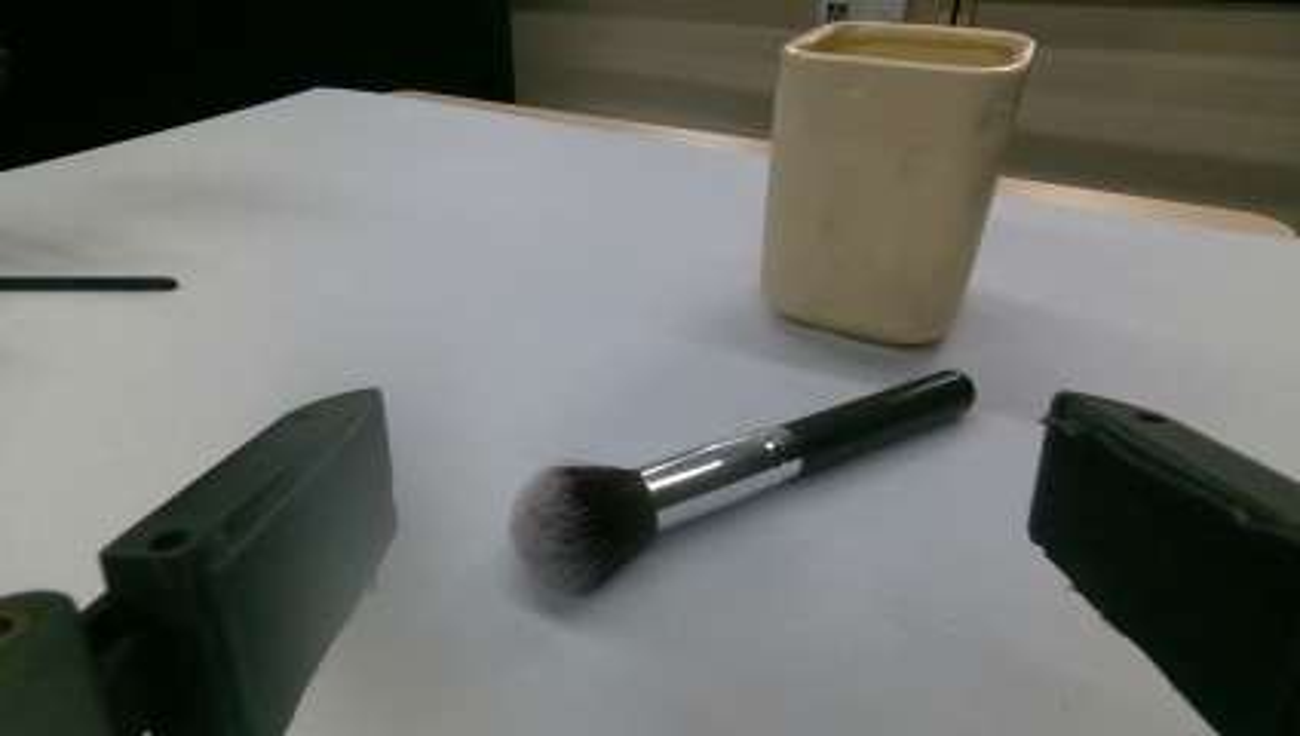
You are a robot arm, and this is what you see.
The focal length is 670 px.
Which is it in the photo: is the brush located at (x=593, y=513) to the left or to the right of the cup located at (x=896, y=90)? left
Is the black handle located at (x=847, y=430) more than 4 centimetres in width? nope
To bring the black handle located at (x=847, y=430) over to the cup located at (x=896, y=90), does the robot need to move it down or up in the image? up
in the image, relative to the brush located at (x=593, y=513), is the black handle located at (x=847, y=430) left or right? right
